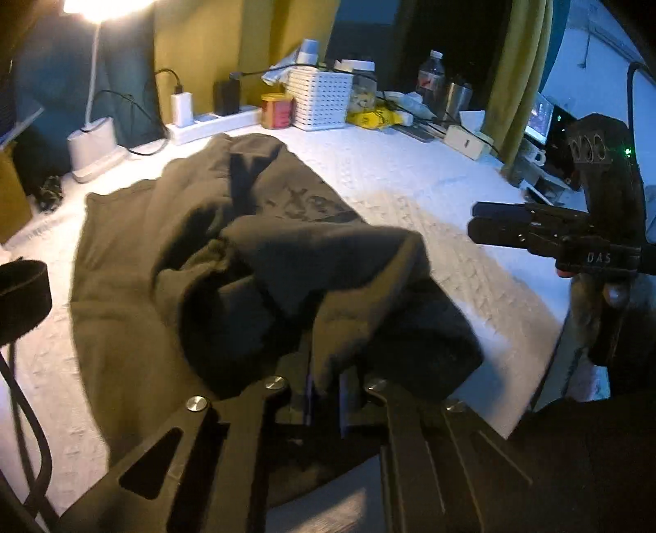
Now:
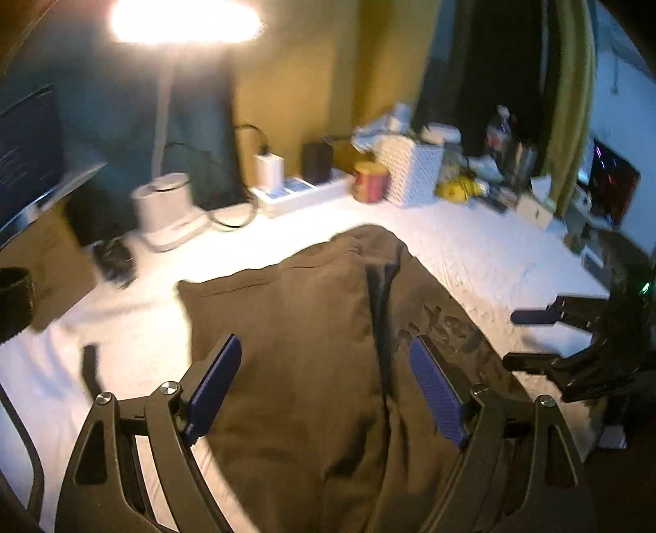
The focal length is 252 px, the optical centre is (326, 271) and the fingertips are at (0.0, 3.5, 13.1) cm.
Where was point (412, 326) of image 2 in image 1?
[268, 202]
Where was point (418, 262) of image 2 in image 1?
[295, 157]
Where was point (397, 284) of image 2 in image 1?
[266, 172]
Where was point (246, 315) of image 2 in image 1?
[132, 211]
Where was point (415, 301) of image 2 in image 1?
[278, 184]
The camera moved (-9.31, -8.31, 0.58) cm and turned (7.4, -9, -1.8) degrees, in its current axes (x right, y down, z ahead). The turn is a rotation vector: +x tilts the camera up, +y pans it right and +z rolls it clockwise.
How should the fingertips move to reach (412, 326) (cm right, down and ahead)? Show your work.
Same point in image 1: (268, 202)
Lens distortion: small
Without the rotation = (268, 202) rotated by (-7.4, 9, 1.8) degrees = (311, 236)
Parallax in x = 311 - 412 = -101 px
Pixels from centre = 311 - 326 = -15 px
Depth = (focal length * move right - pixels from centre * move ahead) / parallax = (252 * (-9.31) - (-15) * 0.58) / (-101) = (-2346.12 - (-8.7)) / (-101) = -2337.42 / (-101) = 23.1 cm
Right of the camera ≈ 8.4 cm
Down from the camera ≈ 5.3 cm
Offset = (right, down, depth) - fingertips = (8.4, 5.3, 23.1) - (0.0, 3.5, 13.1) = (8.4, 1.8, 10.0) cm
Would the fingertips close on that exact spot? no
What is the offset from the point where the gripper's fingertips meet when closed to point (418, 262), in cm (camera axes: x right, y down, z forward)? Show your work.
Same point in image 1: (295, 157)
Lens distortion: too large to triangulate
Depth by eye ≈ 26.9 cm
Right of the camera ≈ 10.3 cm
Down from the camera ≈ -1.0 cm
Offset = (right, down, depth) - fingertips = (10.3, -1.0, 26.9) - (0.0, 3.5, 13.1) = (10.3, -4.5, 13.8) cm
Would the fingertips close on that exact spot? no
